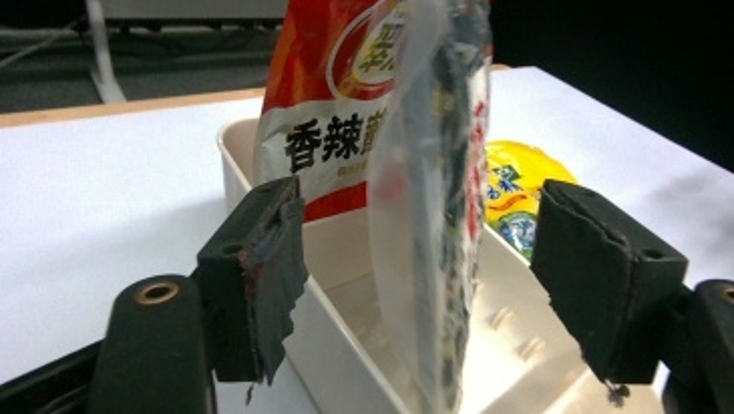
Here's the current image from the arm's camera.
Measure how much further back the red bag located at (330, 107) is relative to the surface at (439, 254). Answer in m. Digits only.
0.100
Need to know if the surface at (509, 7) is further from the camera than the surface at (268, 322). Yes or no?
Yes
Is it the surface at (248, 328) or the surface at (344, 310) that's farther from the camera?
surface at (344, 310)
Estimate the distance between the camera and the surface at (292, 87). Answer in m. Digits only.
0.185
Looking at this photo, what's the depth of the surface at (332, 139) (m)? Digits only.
0.234
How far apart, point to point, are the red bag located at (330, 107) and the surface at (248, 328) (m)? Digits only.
0.162
